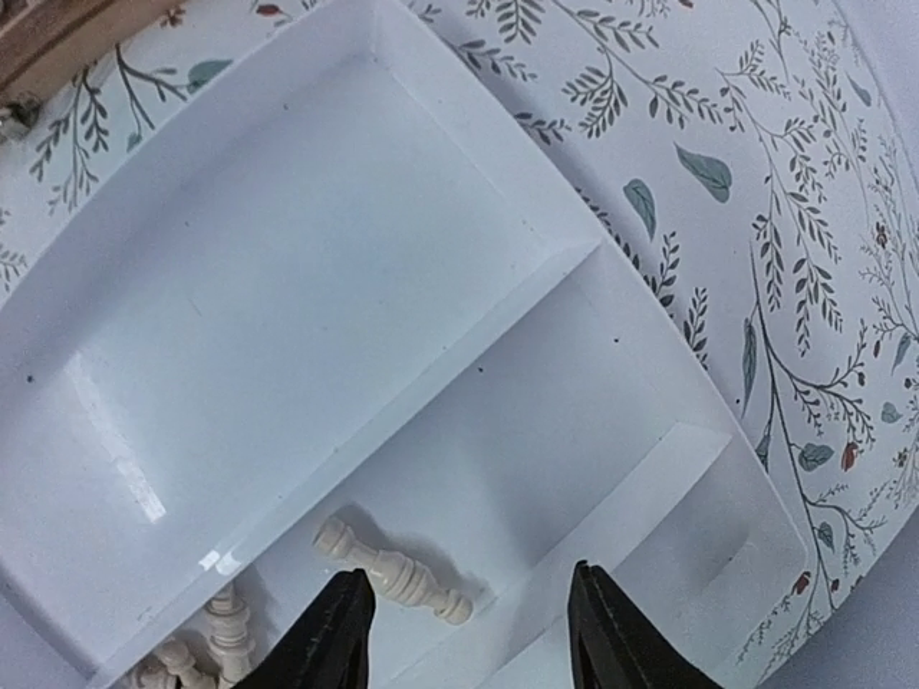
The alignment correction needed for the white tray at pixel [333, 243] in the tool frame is 4 centimetres left and 5 centimetres up.
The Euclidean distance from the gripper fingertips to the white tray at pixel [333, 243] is 11 centimetres.
